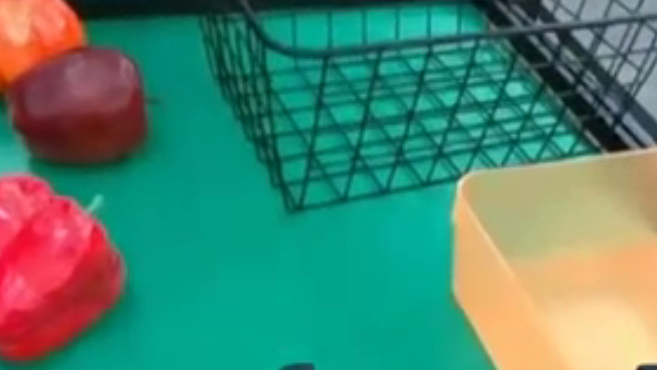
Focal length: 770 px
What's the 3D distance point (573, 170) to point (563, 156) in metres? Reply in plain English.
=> Roughly 0.125 meters in a straight line.
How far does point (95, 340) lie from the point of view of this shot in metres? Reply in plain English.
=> Somewhere near 0.379 meters.
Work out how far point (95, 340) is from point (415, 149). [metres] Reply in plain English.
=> Estimated: 0.245 meters.
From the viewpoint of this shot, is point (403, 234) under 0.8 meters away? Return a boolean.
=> true
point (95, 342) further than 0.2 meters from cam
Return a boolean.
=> true
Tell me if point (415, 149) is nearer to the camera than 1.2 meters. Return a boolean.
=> true
